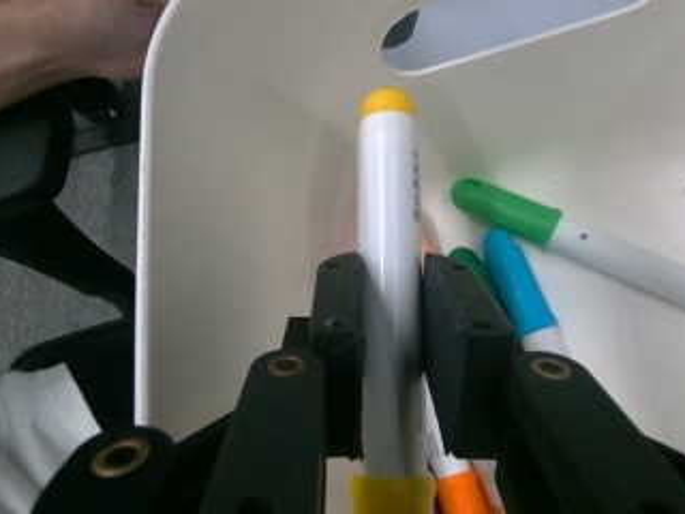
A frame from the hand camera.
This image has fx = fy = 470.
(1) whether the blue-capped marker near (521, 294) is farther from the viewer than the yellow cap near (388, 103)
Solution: yes
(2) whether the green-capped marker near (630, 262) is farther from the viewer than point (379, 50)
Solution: yes
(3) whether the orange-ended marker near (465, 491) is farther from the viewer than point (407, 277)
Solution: yes
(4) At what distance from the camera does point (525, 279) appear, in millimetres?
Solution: 186 millimetres
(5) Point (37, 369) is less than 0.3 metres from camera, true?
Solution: no
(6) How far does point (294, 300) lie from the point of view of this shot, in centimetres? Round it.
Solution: 14 centimetres
